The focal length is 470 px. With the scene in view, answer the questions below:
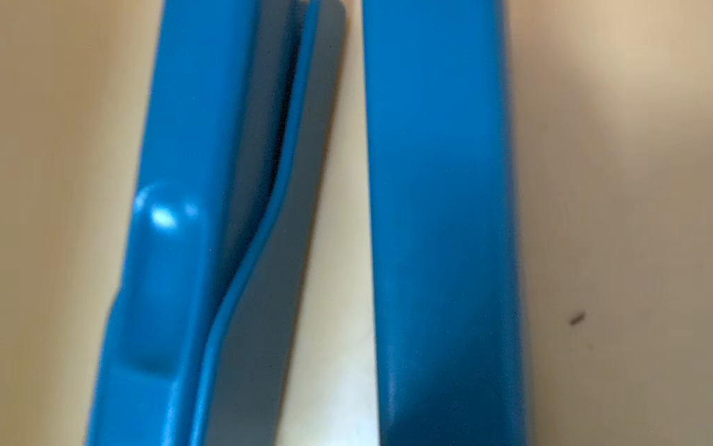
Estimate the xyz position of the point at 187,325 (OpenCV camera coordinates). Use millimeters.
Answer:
(-31, 18, 101)

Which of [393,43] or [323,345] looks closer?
[393,43]

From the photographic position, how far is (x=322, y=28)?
0.367 ft

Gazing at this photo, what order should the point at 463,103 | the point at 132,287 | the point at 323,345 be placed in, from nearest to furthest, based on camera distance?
1. the point at 463,103
2. the point at 132,287
3. the point at 323,345

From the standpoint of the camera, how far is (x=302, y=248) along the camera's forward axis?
0.404 feet

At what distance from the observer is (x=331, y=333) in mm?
125

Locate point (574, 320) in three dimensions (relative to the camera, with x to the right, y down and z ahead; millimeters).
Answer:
(50, 21, 101)

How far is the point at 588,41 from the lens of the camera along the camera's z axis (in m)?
0.099

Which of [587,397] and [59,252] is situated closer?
[587,397]

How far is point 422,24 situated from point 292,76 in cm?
3.6

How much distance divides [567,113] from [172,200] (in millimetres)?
85

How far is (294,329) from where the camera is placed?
0.421ft

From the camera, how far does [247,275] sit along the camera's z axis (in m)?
0.105

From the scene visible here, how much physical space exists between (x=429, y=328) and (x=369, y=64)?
4.7 cm

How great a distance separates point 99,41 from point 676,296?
146 mm

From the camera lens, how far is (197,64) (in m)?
0.100

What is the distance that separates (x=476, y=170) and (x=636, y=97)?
1.87 inches

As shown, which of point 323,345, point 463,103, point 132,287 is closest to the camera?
point 463,103

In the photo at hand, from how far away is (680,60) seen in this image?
0.091 m

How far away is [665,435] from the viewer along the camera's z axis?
94 mm

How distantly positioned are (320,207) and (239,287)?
0.101 ft

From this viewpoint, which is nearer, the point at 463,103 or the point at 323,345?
the point at 463,103

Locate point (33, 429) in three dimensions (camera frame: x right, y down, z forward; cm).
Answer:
(-7.3, 4.5, 13.3)
